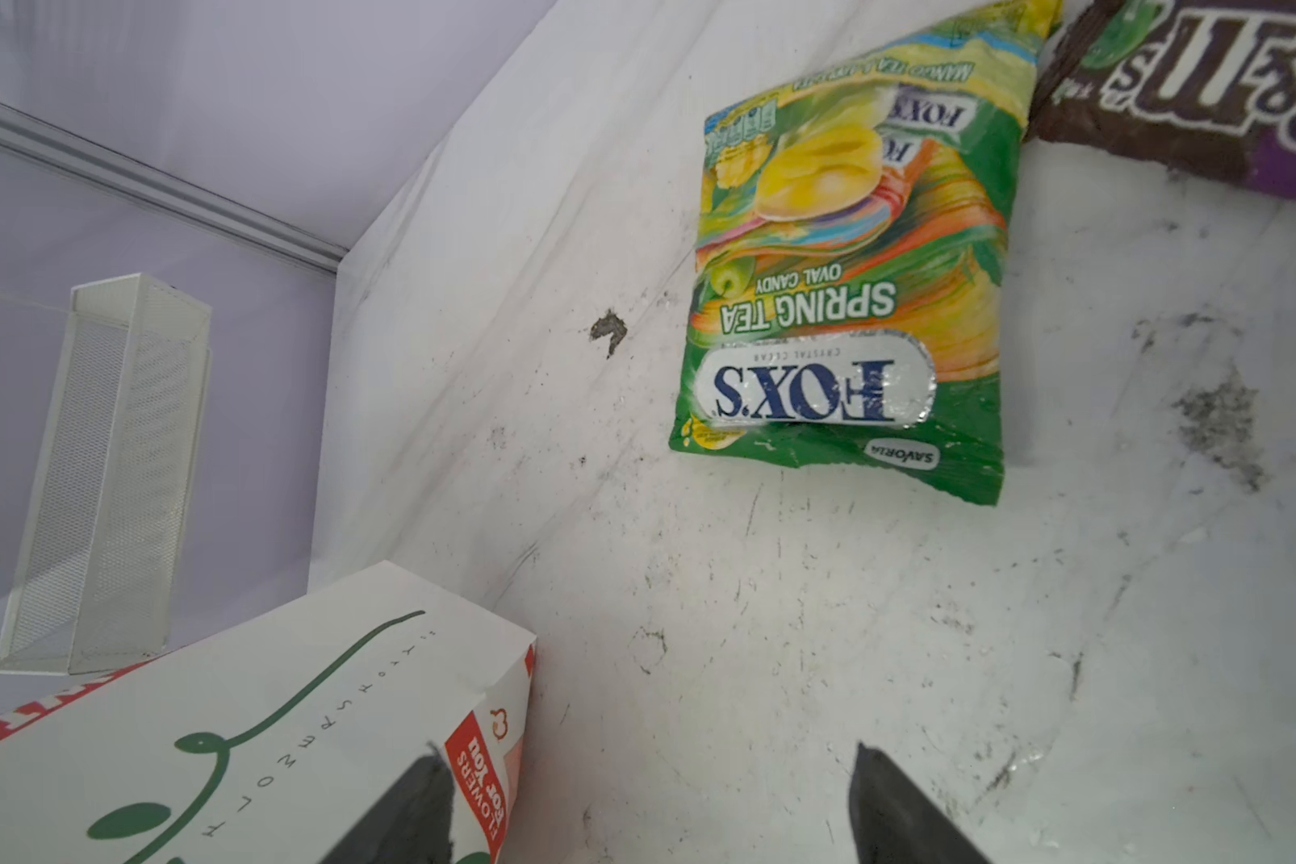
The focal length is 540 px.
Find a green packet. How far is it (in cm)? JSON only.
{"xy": [859, 179], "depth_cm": 18.6}
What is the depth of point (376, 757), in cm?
22.0
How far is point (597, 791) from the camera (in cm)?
27.6
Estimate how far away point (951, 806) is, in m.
0.172
